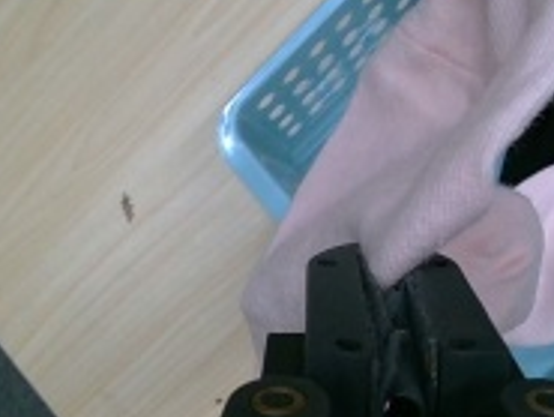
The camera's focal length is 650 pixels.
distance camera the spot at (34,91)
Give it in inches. About 15.1 inches.
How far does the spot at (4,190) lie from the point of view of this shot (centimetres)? 38.3 centimetres or so.
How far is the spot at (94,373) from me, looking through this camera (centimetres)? That's 35.9 centimetres.
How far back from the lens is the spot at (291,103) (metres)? Its depth is about 0.295 metres.
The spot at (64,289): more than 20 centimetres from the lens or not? Yes.
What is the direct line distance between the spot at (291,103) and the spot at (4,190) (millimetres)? Somewhere around 188 millimetres.
